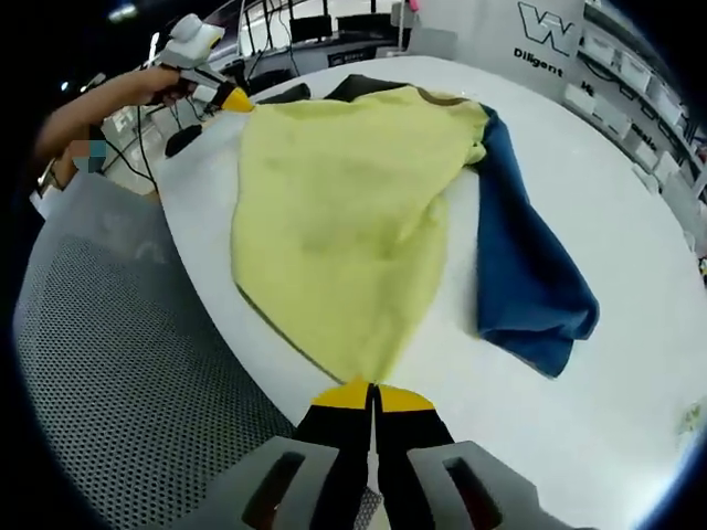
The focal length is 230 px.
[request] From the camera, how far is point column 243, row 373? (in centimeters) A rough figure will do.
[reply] 13
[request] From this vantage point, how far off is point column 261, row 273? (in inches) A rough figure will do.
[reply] 6
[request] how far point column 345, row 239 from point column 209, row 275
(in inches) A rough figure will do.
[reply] 5
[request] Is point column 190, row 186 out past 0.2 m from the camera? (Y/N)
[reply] Y
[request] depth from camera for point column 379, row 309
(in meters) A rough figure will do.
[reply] 0.14
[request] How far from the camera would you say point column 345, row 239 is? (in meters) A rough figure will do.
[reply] 0.17
